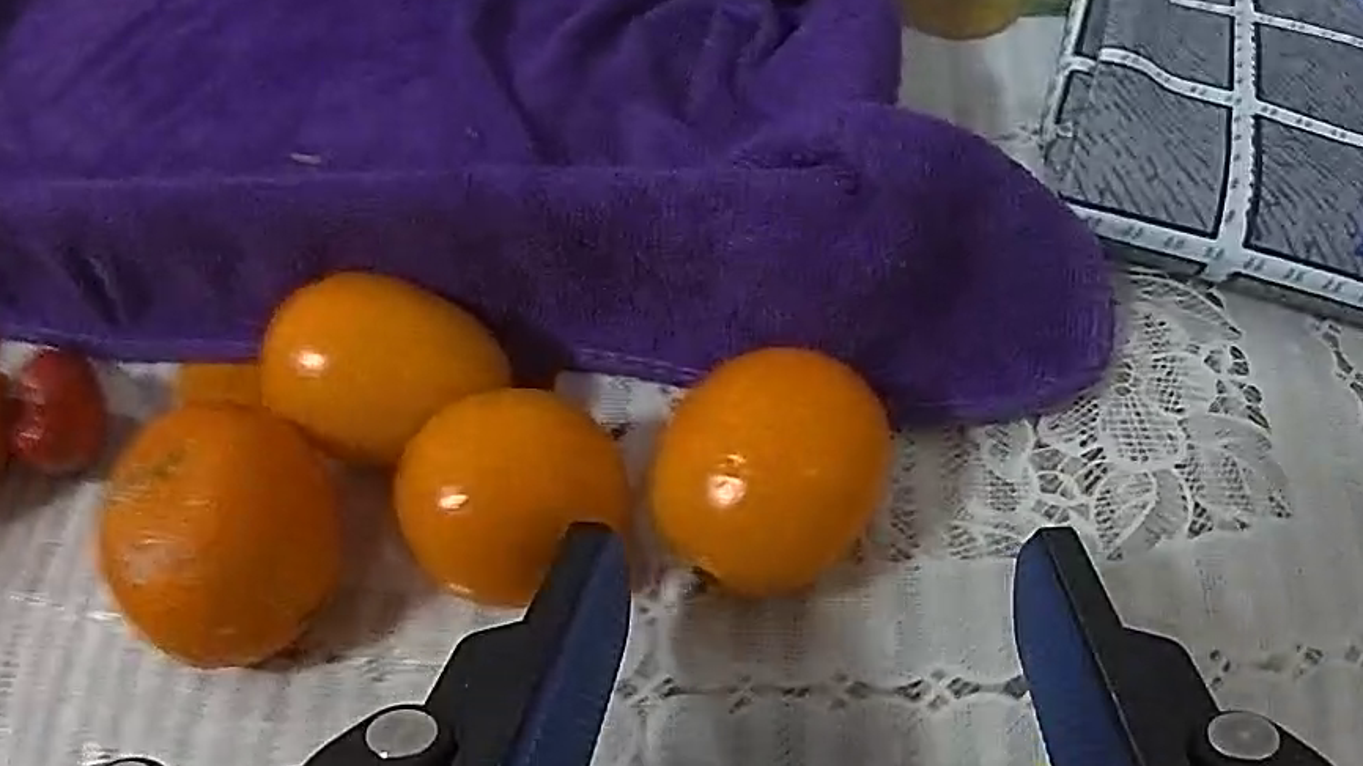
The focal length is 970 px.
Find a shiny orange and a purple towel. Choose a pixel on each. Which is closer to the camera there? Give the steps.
Shiny orange: at (771, 463), depth ~ 12.5 cm
Purple towel: at (553, 51), depth ~ 21.5 cm
Compare the depths: 12.5 < 21.5
Answer: shiny orange
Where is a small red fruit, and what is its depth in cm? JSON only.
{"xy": [55, 406], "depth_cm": 13.8}
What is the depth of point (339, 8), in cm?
23.9
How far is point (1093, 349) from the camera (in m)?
0.160
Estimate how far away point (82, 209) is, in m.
0.144
